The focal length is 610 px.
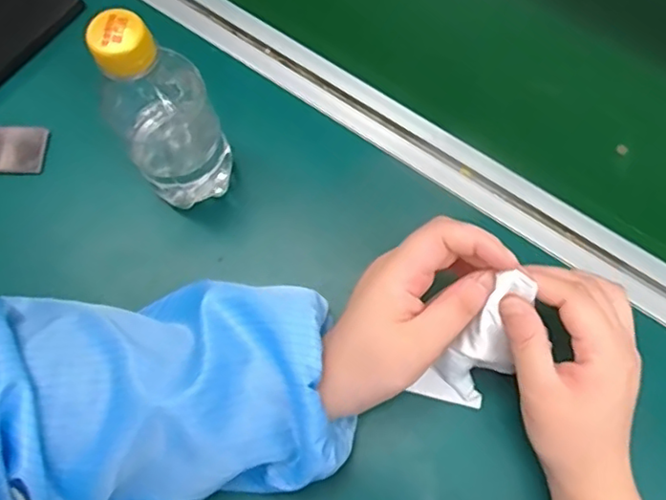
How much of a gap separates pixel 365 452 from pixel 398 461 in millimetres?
22

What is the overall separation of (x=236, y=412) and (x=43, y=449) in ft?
0.334

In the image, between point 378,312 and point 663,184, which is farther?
point 663,184

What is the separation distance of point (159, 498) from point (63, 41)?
356 millimetres

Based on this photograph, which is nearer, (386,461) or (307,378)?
(307,378)

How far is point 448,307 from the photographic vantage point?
1.080ft

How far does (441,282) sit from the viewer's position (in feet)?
1.130

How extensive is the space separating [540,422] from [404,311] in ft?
0.318

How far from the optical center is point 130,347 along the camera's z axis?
345 mm

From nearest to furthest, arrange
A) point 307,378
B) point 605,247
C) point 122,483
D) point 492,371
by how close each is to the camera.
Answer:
point 307,378, point 122,483, point 492,371, point 605,247

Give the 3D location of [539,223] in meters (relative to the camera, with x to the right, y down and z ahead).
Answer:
(0.152, -0.020, 0.439)

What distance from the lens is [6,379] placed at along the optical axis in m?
0.317

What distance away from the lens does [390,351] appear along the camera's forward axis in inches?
13.06

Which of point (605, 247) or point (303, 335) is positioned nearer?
point (303, 335)

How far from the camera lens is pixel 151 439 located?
326 mm

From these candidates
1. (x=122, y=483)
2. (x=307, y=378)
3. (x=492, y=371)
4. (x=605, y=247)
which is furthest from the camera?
(x=605, y=247)

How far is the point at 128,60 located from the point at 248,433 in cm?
20.2

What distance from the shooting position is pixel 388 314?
1.068 feet

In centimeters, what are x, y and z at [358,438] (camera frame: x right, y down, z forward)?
(1.7, 11.9, 39.0)

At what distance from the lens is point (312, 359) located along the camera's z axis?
1.069 ft

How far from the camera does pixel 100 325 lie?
35.1 cm

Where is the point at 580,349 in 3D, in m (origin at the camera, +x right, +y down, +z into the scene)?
(0.135, 0.054, 0.327)

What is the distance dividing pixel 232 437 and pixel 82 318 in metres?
0.110
